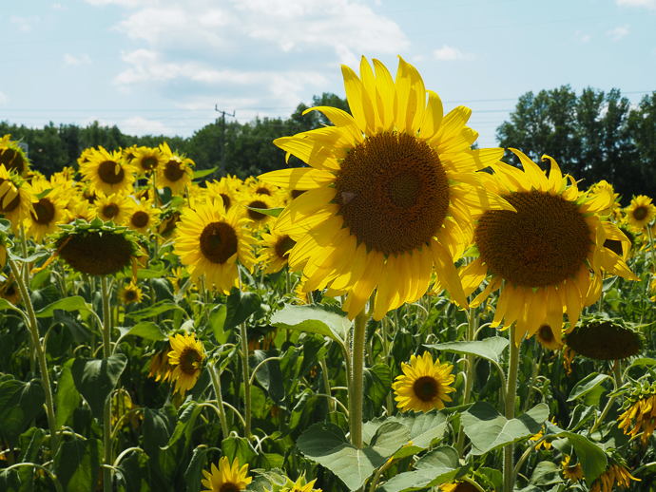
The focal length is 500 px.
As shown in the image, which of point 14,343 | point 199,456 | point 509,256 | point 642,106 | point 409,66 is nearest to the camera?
point 409,66

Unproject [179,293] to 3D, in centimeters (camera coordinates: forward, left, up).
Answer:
(400, 118, -38)

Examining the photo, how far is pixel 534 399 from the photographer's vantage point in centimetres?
364

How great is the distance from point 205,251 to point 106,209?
137 inches

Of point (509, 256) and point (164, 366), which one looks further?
point (164, 366)

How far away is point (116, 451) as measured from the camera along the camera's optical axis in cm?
353

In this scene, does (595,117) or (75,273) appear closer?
(75,273)

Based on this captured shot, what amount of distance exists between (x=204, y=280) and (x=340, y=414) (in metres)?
1.28

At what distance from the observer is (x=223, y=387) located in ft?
10.8

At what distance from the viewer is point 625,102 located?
58094mm

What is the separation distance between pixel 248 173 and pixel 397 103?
69369 millimetres

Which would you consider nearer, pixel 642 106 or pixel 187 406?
pixel 187 406

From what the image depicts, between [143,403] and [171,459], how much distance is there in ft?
4.85

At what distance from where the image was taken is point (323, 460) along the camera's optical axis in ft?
4.13

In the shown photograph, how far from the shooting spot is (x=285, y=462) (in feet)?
8.90

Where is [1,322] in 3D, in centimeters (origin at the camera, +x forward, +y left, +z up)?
(466, 302, -71)

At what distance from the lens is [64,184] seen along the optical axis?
6.35 meters

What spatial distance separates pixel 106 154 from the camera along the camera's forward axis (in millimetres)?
6688

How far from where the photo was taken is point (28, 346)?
4.29m

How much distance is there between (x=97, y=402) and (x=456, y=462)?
169 centimetres

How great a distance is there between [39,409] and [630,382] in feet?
9.50

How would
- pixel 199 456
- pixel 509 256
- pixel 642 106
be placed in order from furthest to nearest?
pixel 642 106
pixel 199 456
pixel 509 256

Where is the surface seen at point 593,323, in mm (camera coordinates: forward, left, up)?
(2662, -1403, -409)
